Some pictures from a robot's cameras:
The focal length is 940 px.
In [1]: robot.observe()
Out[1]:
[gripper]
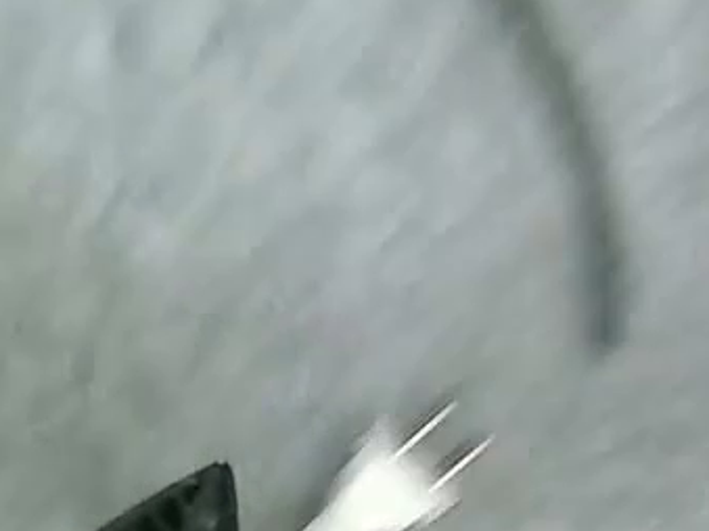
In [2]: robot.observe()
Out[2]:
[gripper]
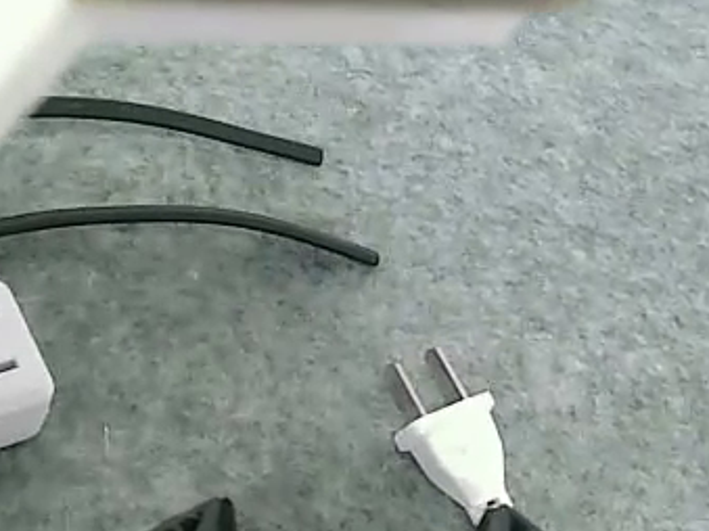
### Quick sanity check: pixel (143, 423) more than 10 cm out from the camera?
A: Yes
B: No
A

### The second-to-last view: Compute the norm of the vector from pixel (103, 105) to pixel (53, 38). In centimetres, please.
1.5 cm.

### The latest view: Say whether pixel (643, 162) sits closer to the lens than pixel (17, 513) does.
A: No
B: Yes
A

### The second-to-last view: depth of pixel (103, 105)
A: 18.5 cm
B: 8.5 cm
A

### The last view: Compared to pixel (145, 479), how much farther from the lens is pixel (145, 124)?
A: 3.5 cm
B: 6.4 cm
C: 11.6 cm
B

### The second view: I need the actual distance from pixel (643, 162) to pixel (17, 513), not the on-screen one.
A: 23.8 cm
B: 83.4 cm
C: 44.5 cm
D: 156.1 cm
A

